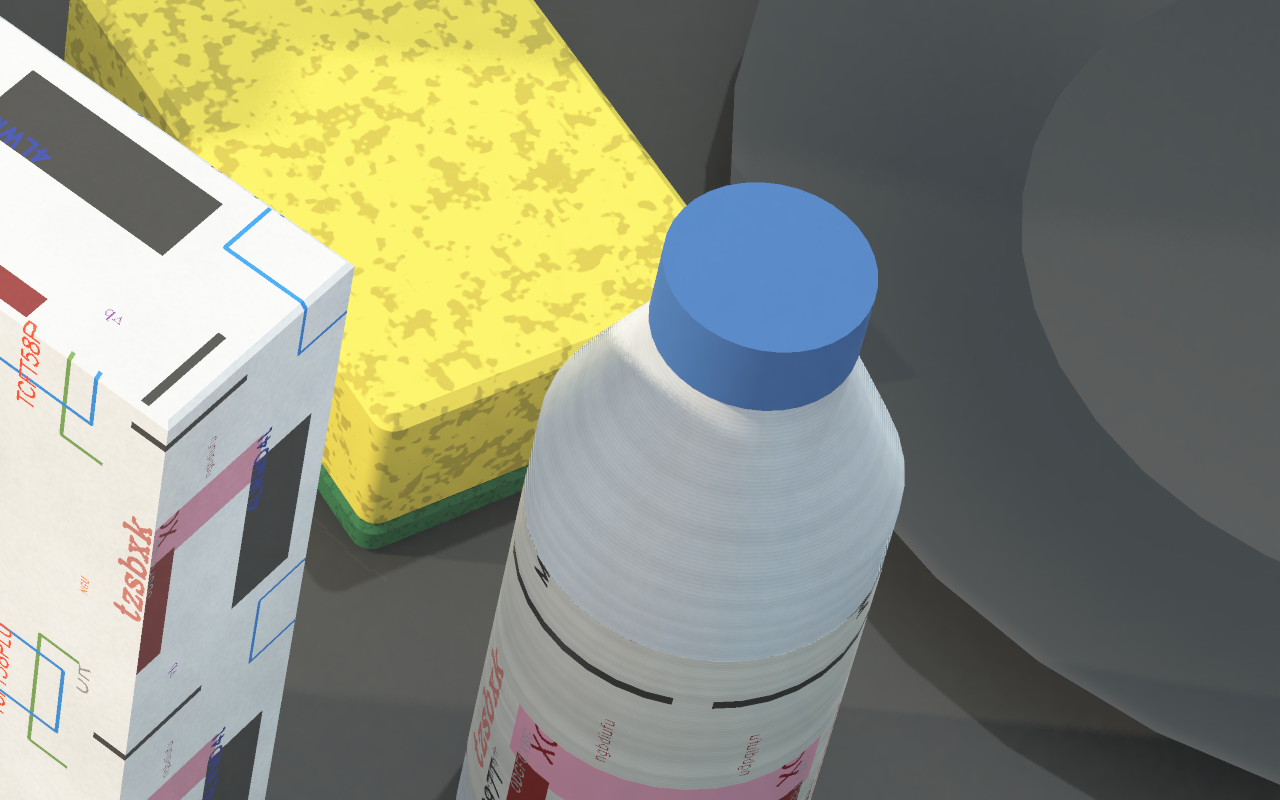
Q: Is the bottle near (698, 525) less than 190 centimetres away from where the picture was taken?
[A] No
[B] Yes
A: [B]
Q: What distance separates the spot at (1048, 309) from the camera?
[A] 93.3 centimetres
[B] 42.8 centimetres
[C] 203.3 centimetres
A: [A]
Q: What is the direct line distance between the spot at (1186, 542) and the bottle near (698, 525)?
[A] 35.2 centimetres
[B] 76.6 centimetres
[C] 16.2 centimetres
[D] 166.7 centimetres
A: [C]
